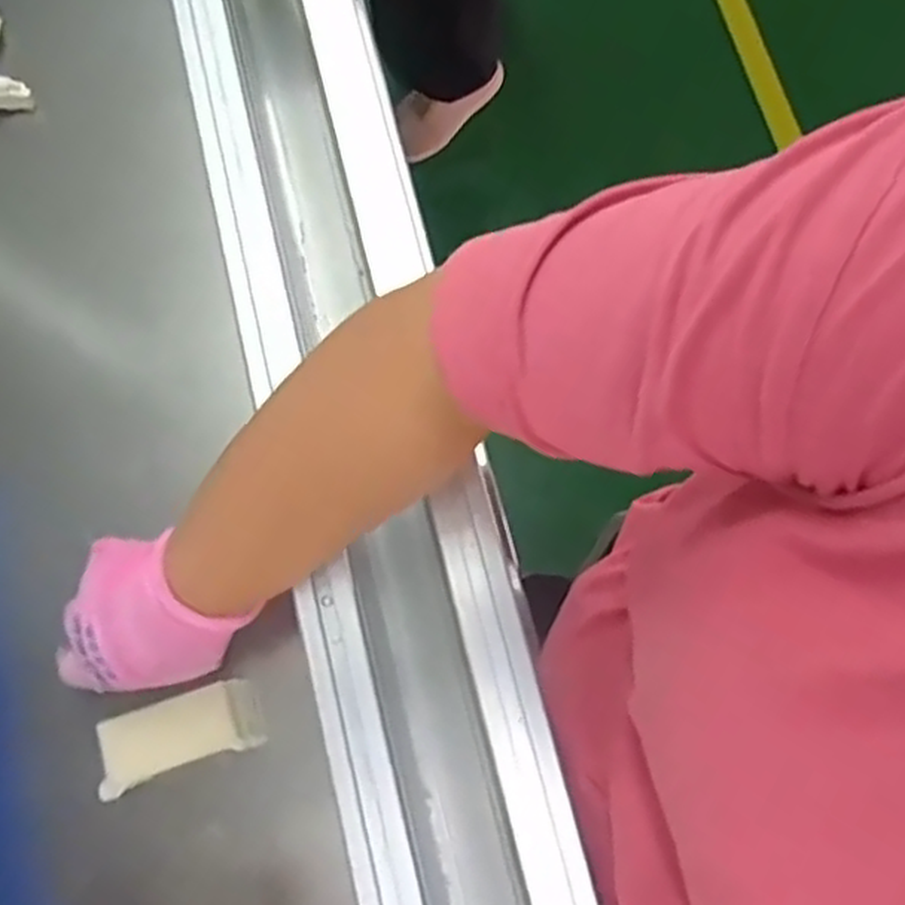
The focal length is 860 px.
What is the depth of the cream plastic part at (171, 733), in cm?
48.3
